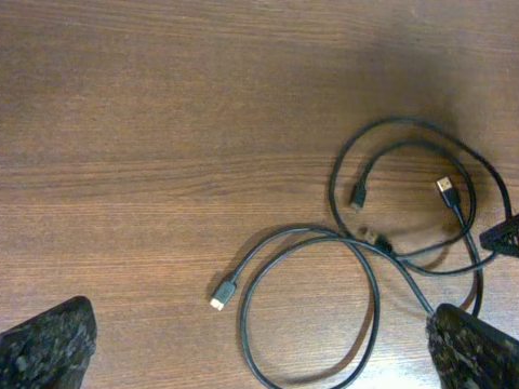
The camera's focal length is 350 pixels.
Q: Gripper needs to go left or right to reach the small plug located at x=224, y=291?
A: Left.
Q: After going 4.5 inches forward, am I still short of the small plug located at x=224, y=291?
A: Yes.
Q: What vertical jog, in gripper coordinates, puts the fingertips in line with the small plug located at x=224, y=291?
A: 5.6 inches down.
